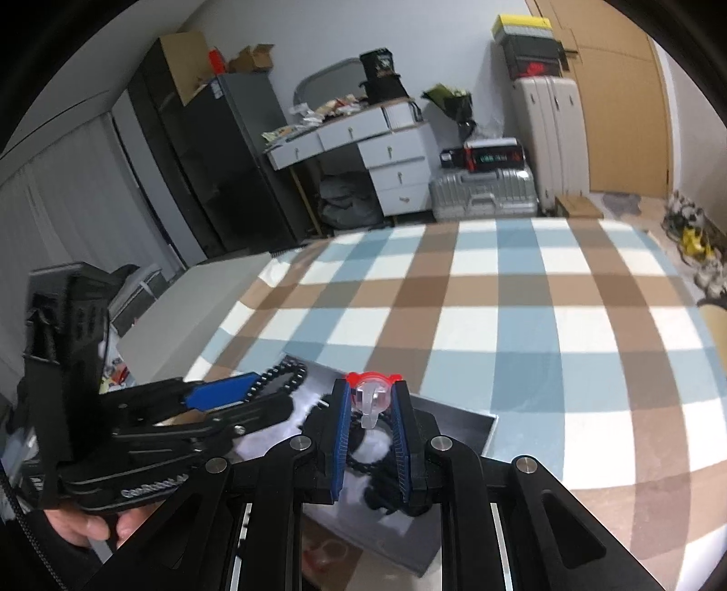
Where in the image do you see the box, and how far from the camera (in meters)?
(477, 423), 0.149 meters

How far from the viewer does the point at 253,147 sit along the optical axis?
1454mm

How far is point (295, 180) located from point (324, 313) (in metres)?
1.62

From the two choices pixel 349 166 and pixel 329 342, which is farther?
pixel 349 166

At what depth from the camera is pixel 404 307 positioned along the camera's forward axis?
0.34 meters

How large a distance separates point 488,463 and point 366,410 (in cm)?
6.5

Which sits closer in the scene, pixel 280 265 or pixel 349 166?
pixel 280 265

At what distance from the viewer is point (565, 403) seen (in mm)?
179

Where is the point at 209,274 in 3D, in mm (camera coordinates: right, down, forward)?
(-382, -97, 577)

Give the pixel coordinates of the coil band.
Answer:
(284, 368)

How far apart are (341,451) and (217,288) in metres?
0.50

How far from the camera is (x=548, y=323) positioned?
0.797 ft

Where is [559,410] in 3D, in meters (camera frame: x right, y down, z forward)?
(0.149, 0.075, 0.177)

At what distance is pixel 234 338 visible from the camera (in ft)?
1.35

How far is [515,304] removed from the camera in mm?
278

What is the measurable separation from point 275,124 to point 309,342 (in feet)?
6.48

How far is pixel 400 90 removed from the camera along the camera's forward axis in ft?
3.58

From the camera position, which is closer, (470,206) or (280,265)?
(280,265)

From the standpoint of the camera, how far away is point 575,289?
0.26 metres
